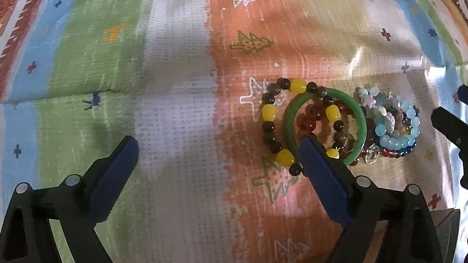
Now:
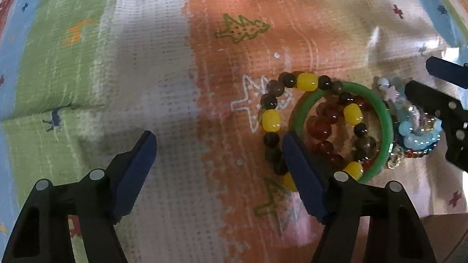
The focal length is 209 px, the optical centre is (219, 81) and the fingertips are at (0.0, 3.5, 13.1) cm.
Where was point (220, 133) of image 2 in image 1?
[230, 119]
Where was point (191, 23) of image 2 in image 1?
[211, 36]
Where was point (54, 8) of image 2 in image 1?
[91, 10]
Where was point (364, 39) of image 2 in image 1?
[348, 57]
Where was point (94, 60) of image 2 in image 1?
[131, 57]
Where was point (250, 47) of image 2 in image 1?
[256, 57]
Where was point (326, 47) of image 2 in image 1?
[316, 61]
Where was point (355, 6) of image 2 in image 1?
[346, 29]
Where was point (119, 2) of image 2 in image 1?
[152, 12]
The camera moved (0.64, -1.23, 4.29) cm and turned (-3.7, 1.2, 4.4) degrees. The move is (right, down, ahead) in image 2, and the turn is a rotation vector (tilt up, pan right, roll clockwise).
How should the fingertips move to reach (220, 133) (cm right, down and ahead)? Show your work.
Match in image 1: (230, 119)
Lens distortion: small
Without the rotation = (230, 119) rotated by (3.7, -1.2, -4.4) degrees = (228, 104)
Disparity in y = 104 - 133 = -29 px
Pixels from centre = 104 - 81 = 23 px
Depth = (focal length · move down - pixels from centre · move ahead) / disparity = (209 · (-1.23) - 23 · 4.29) / (-29) = (-257.07 - 98.67) / (-29) = -355.74 / (-29) = 12.3 cm
Right of the camera = (x - centre x) · depth / focal length = (220 - 219) · 12.3 / 209 = 0.1 cm
Down from the camera = (y - centre y) · depth / focal length = (133 - 81) · 12.3 / 209 = 3.1 cm
Offset = (right, down, depth) - fingertips = (0.1, 3.1, 12.3) - (0.0, 3.5, 13.1) = (0.1, -0.4, -0.8) cm
Is that point where the fingertips would close? yes
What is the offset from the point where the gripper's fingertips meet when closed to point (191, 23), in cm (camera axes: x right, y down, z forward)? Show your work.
Match in image 1: (211, 36)
Lens distortion: too large to triangulate
Depth ≈ 15.6 cm
Right of the camera = (x - centre x) · depth / focal length = (191 - 219) · 15.6 / 209 = -2.1 cm
Down from the camera = (y - centre y) · depth / focal length = (23 - 81) · 15.6 / 209 = -4.3 cm
Offset = (right, down, depth) - fingertips = (-2.1, -4.3, 15.6) - (0.0, 3.5, 13.1) = (-2.1, -7.8, 2.5) cm
Is that point where the fingertips would close? no
